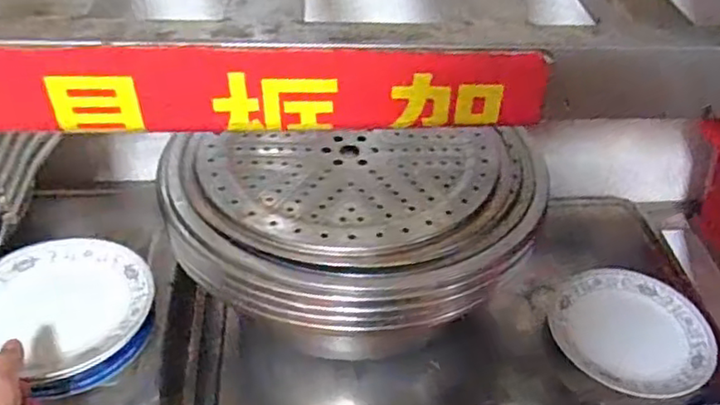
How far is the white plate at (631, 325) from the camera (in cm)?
67.8
